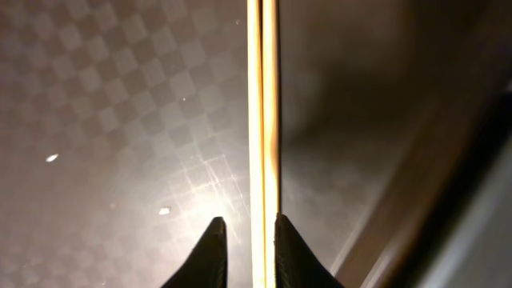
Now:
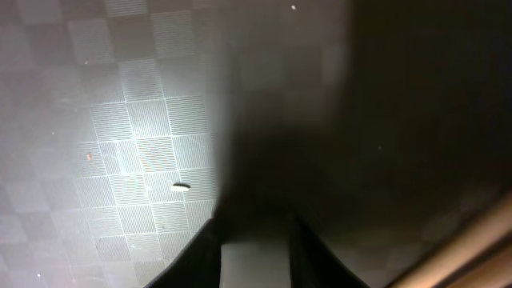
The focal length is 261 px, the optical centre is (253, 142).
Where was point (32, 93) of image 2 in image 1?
[83, 178]
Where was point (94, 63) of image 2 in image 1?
[105, 155]
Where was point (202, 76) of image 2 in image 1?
[155, 147]
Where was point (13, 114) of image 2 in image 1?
[77, 191]
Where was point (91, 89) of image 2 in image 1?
[107, 168]
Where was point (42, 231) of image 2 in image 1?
[101, 255]
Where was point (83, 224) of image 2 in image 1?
[120, 246]
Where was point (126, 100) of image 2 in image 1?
[124, 170]
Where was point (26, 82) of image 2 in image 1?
[79, 173]
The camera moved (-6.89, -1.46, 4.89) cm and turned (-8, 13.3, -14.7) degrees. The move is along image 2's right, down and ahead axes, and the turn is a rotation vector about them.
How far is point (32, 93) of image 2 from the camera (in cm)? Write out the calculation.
In image 1: (83, 178)
Lens distortion: small
Corrected for the turn = (83, 178) rotated by (8, -13.3, 14.7) degrees = (-21, 83)
Shift in x = -21 − 32 = -53 px
Pixels from centre = -21 − 253 = -274 px
Depth = (focal length × move right − pixels from centre × move ahead) / shift = (261 × (-6.89) − (-274) × 4.89) / (-53) = (-1798.29 − (-1339.86)) / (-53) = -458.43 / (-53) = 8.6 cm
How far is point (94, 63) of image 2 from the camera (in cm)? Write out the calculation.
In image 1: (105, 155)
Lens distortion: small
Corrected for the turn = (105, 155) rotated by (8, -13.3, 14.7) degrees = (15, 63)
Shift in x = 15 − 94 = -79 px
Pixels from centre = 15 − 253 = -238 px
Depth = (focal length × move right − pixels from centre × move ahead) / shift = (261 × (-6.89) − (-238) × 4.89) / (-79) = (-1798.29 − (-1163.82)) / (-79) = -634.47 / (-79) = 8.0 cm
